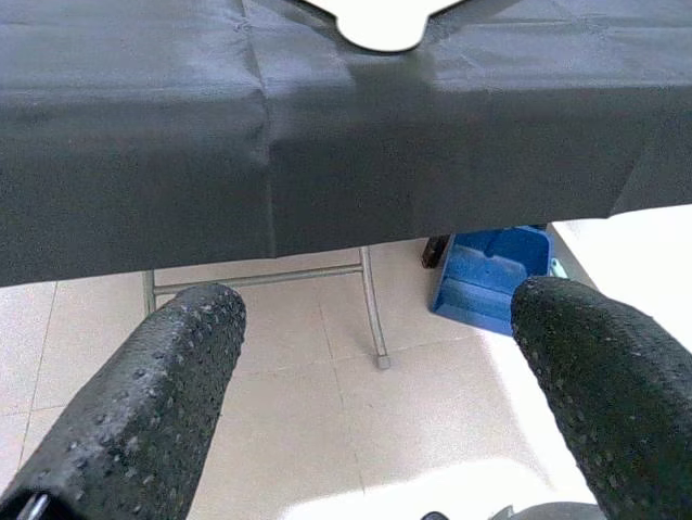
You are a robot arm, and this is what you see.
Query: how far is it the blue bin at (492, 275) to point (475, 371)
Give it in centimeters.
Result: approx. 21.6 centimetres
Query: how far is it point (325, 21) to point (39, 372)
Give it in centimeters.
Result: approx. 86.7 centimetres
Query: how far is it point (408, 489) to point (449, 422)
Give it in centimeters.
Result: approx. 14.0 centimetres
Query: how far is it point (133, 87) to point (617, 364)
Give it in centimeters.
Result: approx. 24.4 centimetres
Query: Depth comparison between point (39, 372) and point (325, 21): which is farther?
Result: point (39, 372)
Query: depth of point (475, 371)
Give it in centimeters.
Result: approx. 89.0 centimetres
